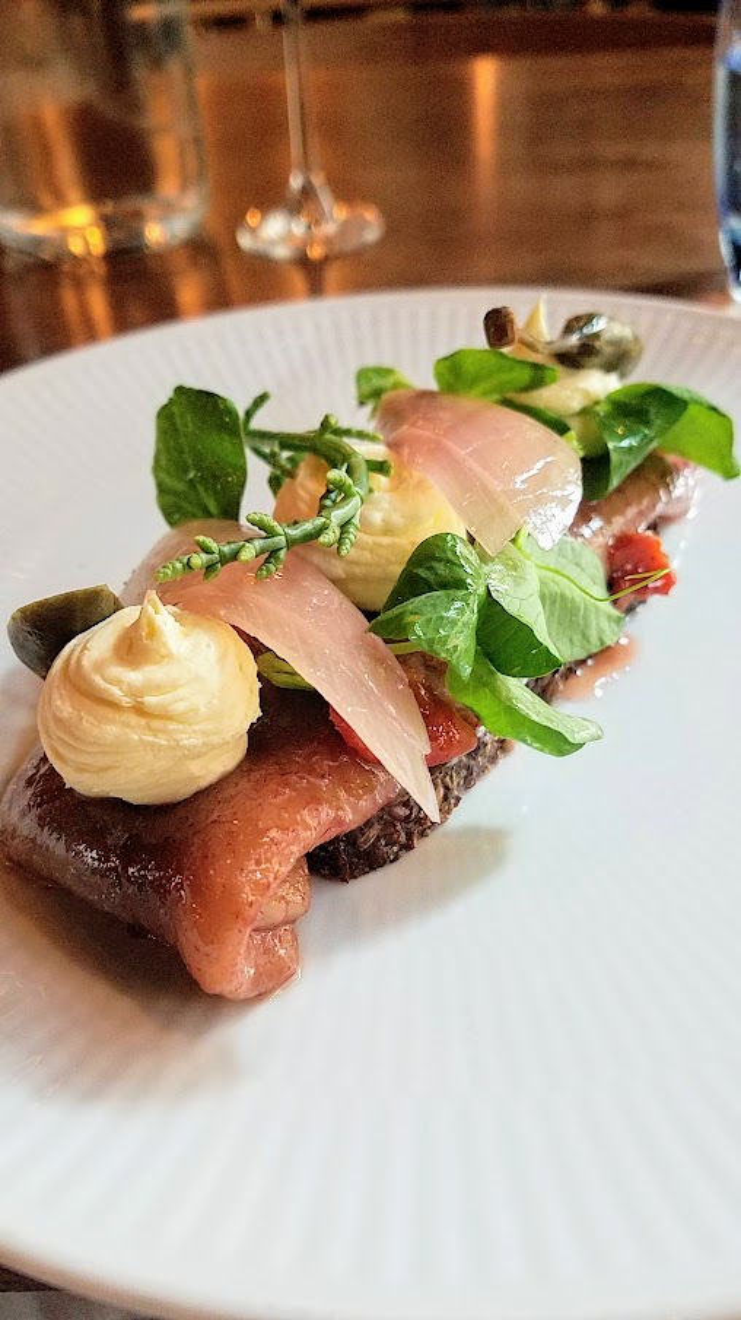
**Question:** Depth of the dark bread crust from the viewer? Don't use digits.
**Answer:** Twenty-six centimetres.

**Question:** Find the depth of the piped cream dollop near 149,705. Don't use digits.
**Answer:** Twenty-three centimetres.

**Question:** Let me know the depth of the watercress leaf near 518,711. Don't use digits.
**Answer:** Twenty-five centimetres.

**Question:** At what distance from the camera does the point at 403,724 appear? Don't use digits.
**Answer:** Twenty-five centimetres.

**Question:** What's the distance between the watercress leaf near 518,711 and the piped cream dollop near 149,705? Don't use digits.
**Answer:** Six centimetres.

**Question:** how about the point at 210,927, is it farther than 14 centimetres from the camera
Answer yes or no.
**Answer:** Yes.

